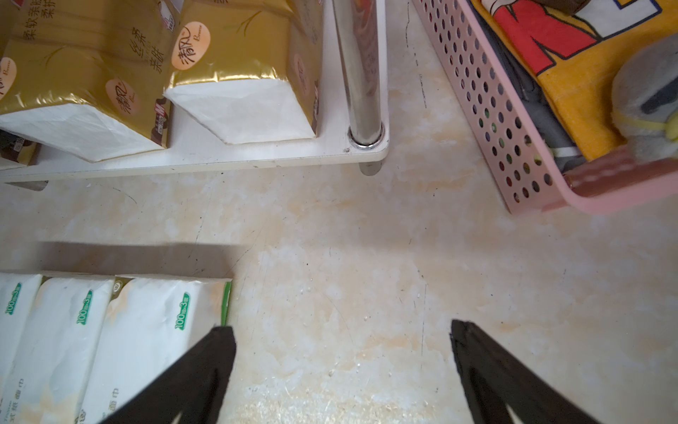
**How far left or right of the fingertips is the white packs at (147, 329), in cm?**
16.4 centimeters left.

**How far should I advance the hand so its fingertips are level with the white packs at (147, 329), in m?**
0.072 meters.

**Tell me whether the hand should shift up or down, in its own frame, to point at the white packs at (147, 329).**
Down.

